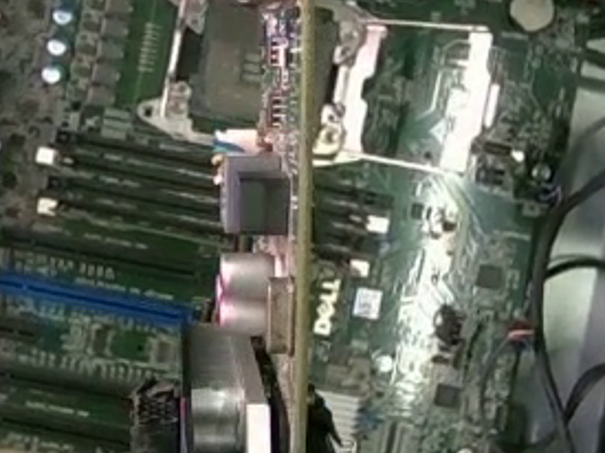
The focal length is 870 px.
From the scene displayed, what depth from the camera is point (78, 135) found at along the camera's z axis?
37.5cm

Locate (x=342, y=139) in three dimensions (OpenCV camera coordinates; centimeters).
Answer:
(1.7, -3.9, 38.7)

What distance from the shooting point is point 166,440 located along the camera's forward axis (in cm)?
13.4

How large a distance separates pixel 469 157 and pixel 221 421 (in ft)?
0.832

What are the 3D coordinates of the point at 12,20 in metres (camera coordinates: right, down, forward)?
(-0.129, -0.092, 0.369)

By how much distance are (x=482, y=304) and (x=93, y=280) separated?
0.178 metres

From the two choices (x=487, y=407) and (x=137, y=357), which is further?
(x=487, y=407)

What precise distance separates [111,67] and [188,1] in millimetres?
45

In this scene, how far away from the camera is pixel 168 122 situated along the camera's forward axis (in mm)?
383

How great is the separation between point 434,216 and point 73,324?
0.171 m

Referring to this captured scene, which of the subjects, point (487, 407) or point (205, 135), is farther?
point (487, 407)

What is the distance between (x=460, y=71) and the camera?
394 mm

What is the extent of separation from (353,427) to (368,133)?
5.30 inches

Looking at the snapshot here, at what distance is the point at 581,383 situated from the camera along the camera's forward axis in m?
0.407

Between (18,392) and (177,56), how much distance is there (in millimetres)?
169

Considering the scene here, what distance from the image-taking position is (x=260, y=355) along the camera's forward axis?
0.459 ft

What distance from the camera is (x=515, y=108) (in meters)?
0.404

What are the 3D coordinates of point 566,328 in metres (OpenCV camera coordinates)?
(0.123, 0.048, 0.433)

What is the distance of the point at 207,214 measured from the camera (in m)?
0.388

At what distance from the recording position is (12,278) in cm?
37.8
